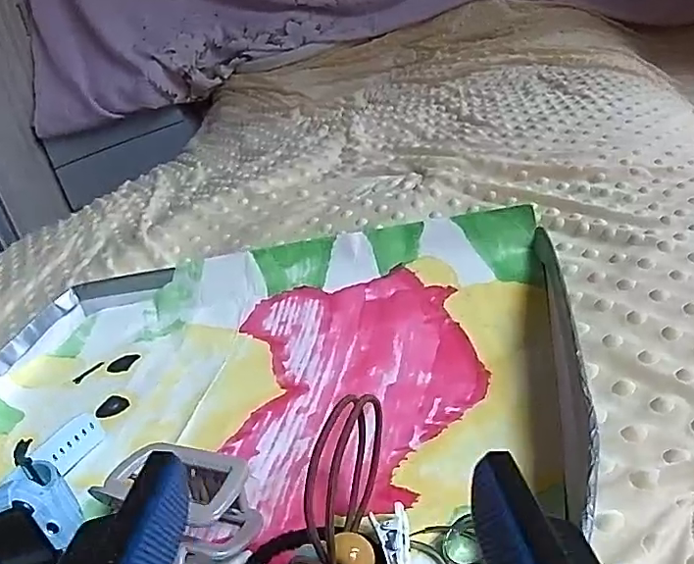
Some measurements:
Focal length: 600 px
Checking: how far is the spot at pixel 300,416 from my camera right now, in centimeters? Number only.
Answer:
28.2
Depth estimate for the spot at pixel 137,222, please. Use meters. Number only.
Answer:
0.628
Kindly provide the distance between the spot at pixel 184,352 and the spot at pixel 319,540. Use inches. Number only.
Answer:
7.5
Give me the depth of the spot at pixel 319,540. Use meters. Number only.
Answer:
0.201
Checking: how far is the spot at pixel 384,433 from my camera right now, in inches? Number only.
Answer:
10.1
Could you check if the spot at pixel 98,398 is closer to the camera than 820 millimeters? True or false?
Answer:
True.
